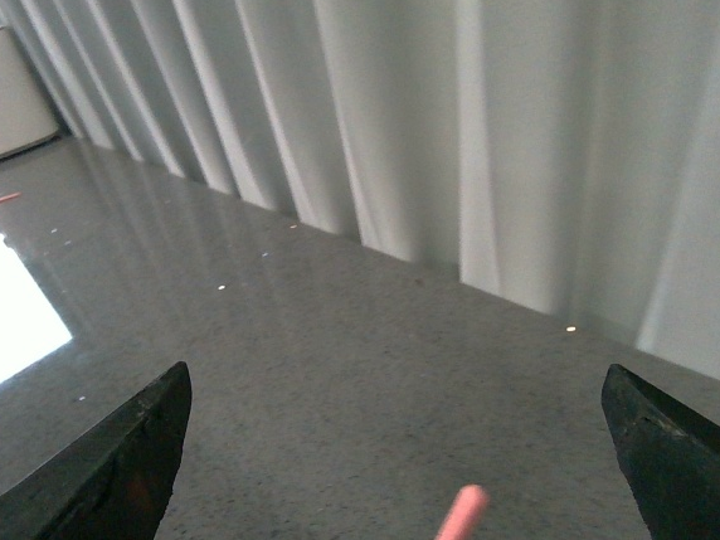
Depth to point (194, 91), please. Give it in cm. About 76.8 centimetres from the camera.
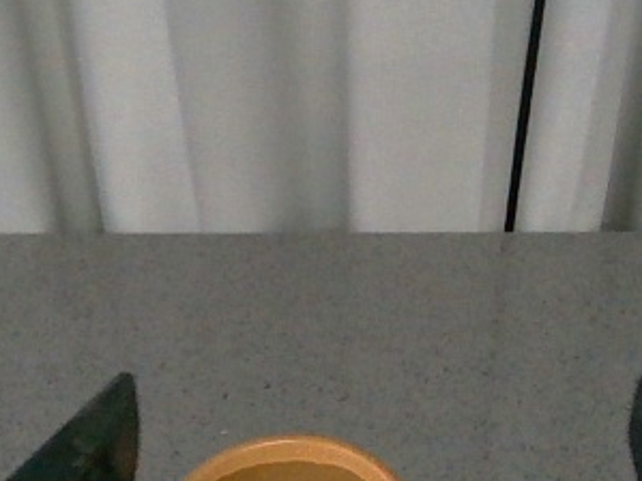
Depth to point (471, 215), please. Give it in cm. About 66.6 centimetres from the camera.
